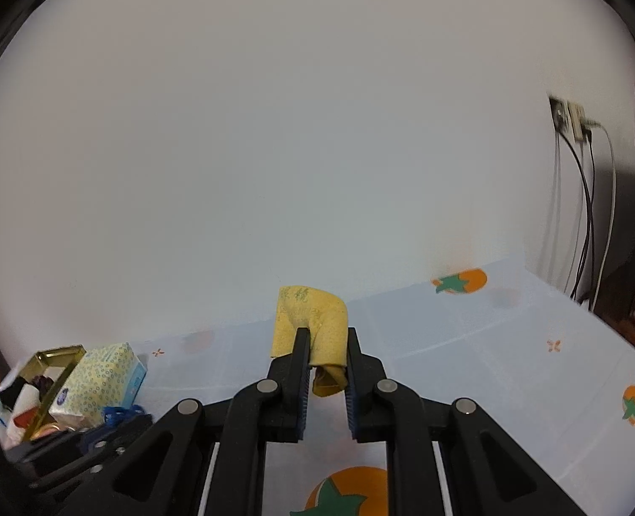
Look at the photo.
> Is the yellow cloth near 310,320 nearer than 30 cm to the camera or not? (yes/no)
Yes
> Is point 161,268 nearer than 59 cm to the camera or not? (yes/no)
Yes
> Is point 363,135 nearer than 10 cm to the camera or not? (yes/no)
No
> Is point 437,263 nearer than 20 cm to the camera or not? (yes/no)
No
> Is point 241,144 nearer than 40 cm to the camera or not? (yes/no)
Yes
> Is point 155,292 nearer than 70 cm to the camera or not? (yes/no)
Yes
